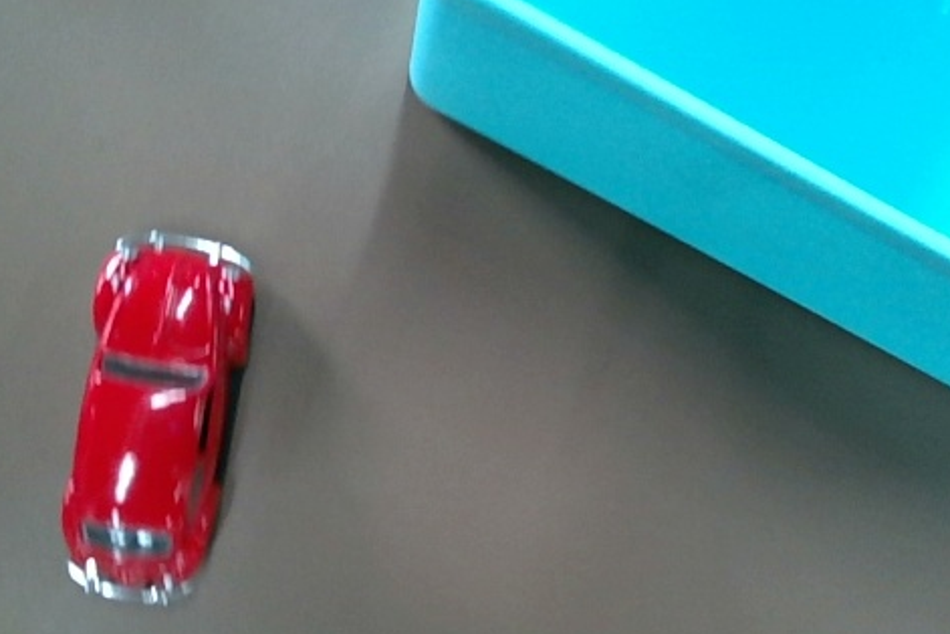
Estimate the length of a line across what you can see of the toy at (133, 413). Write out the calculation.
Real size ≈ 4.6 cm
Endpoints: (81, 406), (231, 428)
Apparent size = sqrt((231 - 81)^2 + (428 - 406)^2) = 152 px
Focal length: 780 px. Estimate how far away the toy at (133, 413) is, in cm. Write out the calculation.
Distance = focal length * real size / apparent size = 780 * 4.6 / 152 = 23.6 cm
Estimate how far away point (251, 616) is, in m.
0.26
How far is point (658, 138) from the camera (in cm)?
18.0
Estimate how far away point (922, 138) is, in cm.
26.9
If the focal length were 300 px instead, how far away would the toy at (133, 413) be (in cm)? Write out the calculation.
Distance = focal length * real size / apparent size = 300 * 4.6 / 152 = 9.1 cm
